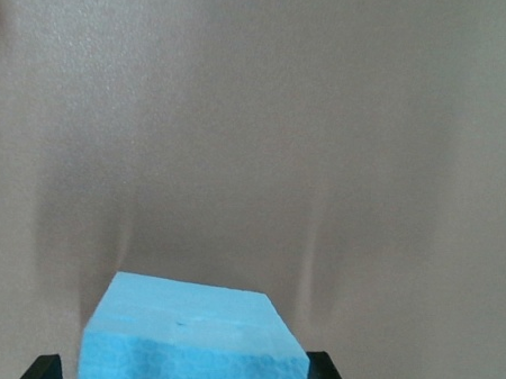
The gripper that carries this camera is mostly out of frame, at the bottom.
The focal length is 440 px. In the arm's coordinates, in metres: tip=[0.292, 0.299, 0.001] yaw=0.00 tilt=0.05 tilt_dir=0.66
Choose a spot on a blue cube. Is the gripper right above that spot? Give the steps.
Blue cube: pixel (184, 378)
Going straight down, the gripper lands at: (184, 362)
Error right in the image ≈ 0.002 m
Error up in the image ≈ 0.022 m, ignoring height (the point only appears below the landing spot because of the viewpoint)
Image right, in the arm's axes = (cos(yaw), sin(yaw)) = (cos(0.00), sin(0.00)) = (1.000, 0.000)
Image up, in the arm's axes = (-sin(yaw), cos(yaw)) = (0.000, 1.000)
Move = error right × image right + error up × image up = 0.002 × (1.000, 0.000) + 0.022 × (0.000, 1.000) = (0.002, 0.022) m
Goal = tip + move = (0.292, 0.299) + (0.002, 0.022) = (0.294, 0.321) m
Length of the move = √(0.002² + 0.022²) = 0.022 m
Lined up (within 0.02 m)? 0.022 ≥ 0.02, so no
